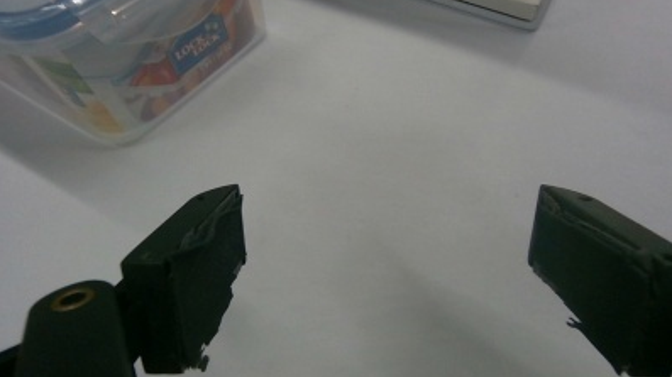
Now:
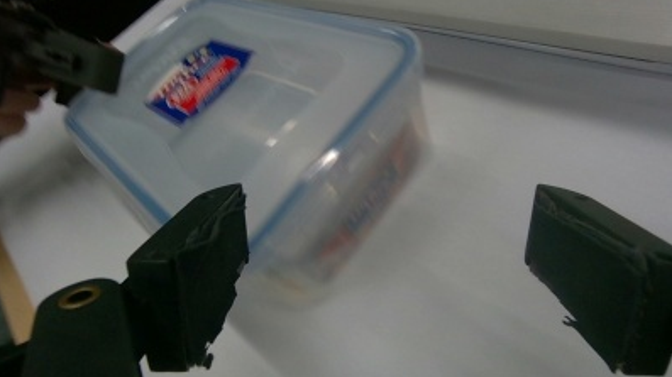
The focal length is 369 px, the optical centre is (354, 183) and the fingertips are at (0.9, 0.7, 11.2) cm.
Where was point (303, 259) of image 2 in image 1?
[119, 84]
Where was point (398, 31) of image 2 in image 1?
out of view
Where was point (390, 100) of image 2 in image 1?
out of view
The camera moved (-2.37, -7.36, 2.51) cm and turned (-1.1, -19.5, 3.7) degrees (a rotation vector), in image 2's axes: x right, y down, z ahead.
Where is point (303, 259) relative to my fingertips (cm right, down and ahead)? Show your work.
In image 1: (119, 84)
Lens distortion: small
Without the rotation = (119, 84) rotated by (1.1, 19.5, -3.7) degrees = (263, 100)
Disparity in y = 100 - 259 = -159 px
Pixels from centre = 100 - 183 = -83 px
Depth = (focal length * move down - pixels from centre * move ahead) / disparity = (369 * (-7.36) - (-83) * 2.51) / (-159) = (-2715.84 - (-208.33)) / (-159) = -2507.51 / (-159) = 15.8 cm
Right of the camera = (x - centre x) * depth / focal length = (303 - 354) * 15.8 / 369 = -2.2 cm
Down from the camera = (y - centre y) * depth / focal length = (259 - 183) * 15.8 / 369 = 3.3 cm
Offset = (right, down, depth) - fingertips = (-2.2, 3.3, 15.8) - (0.9, 0.7, 11.2) = (-3.1, 2.6, 4.6) cm
Between the fingers? no
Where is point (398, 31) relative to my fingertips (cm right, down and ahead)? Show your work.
In image 1: out of view, so can't triangulate
Estimated depth ~ 15.1 cm
Right of the camera = (x - centre x) * depth / focal length = (398 - 354) * 15.1 / 369 = 1.8 cm
Down from the camera = (y - centre y) * depth / focal length = (31 - 183) * 15.1 / 369 = -6.2 cm
Offset = (right, down, depth) - fingertips = (1.8, -6.2, 15.1) - (0.9, 0.7, 11.2) = (0.9, -6.9, 3.9) cm
Between the fingers? no
